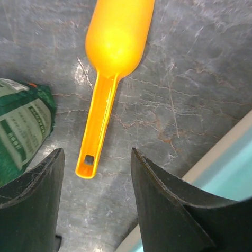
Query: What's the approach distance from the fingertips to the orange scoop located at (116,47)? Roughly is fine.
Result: About 11 cm along the axis.
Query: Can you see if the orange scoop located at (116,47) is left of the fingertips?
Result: no
